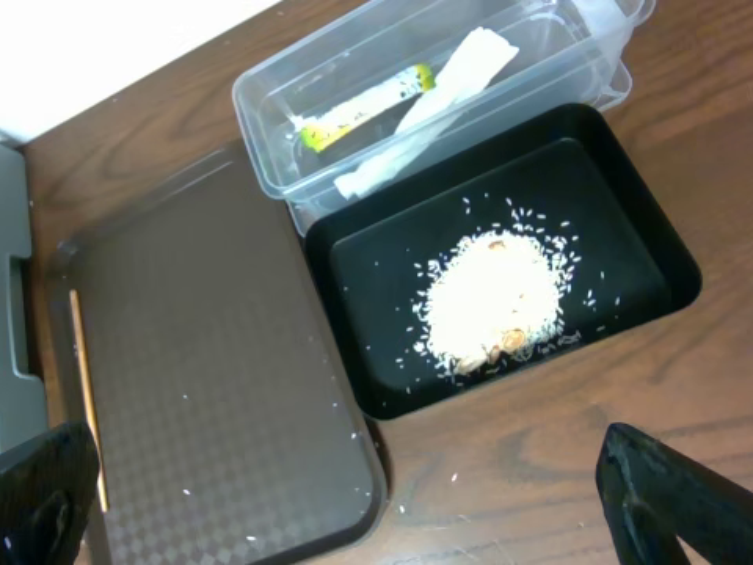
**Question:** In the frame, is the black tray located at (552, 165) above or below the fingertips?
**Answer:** In the frame, the black tray located at (552, 165) is above the fingertips.

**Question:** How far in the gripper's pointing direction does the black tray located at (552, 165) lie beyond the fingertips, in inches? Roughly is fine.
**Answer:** Along where the gripper points, the separation between its tips and the black tray located at (552, 165) is 15 inches.

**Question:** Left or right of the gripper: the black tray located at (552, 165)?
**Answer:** To reach the black tray located at (552, 165), the hand has to go right.

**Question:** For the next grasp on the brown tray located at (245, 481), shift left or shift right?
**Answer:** Relative to the end effector, the brown tray located at (245, 481) falls on the left.

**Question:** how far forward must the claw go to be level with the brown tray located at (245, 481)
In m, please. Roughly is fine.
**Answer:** The approach-axis offset between the TCP and the brown tray located at (245, 481) is 0.27 meters.

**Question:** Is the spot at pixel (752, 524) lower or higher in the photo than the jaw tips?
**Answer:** The spot at pixel (752, 524) is lower in the photo.

